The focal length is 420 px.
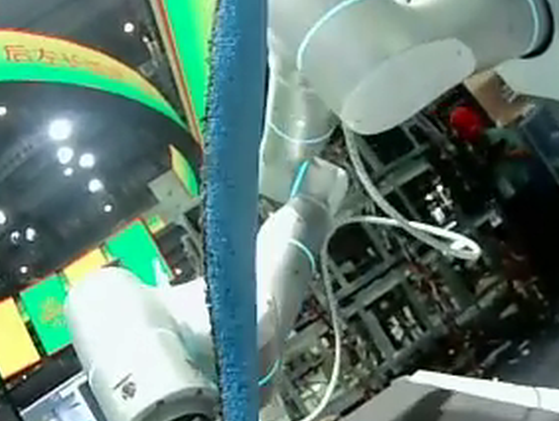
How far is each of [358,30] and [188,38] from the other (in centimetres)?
455.8

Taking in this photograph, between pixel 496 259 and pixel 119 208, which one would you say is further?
pixel 119 208

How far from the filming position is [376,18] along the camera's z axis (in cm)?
33.3

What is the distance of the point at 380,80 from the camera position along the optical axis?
0.34 m

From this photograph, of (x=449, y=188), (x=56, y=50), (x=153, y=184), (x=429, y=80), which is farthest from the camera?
(x=153, y=184)

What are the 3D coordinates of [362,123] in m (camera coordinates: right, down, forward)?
(0.075, -0.082, 0.376)

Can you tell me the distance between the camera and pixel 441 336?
251.3 centimetres

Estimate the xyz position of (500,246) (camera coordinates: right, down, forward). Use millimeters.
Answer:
(1475, 168, 2524)

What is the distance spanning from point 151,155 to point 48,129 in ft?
6.02

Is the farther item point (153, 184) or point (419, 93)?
point (153, 184)

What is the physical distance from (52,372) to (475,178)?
6.28 m

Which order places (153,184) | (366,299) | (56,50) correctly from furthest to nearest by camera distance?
(153,184) > (56,50) > (366,299)

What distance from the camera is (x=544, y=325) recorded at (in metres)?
2.43

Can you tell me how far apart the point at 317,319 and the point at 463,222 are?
112.9cm

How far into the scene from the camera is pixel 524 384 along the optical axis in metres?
1.88

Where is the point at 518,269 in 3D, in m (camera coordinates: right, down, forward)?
(1.622, 0.318, 2.498)

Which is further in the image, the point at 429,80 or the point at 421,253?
the point at 421,253

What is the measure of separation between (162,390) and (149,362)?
0.03 meters

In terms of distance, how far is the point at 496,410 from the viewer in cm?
47.4

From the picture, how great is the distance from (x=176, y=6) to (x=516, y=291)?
4033mm

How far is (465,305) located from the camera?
2451 millimetres

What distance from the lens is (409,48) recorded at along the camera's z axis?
0.33 meters

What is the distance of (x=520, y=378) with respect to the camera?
1.98 m
